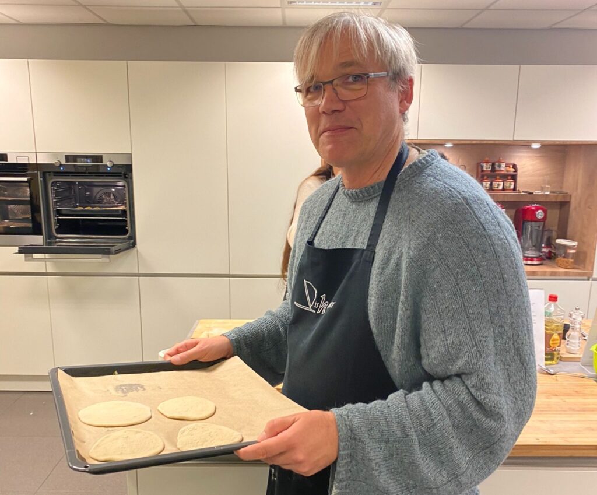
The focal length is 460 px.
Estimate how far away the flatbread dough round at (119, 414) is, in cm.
86.9
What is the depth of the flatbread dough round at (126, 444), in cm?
75.6
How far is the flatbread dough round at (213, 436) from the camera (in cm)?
80.8
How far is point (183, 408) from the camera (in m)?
0.917
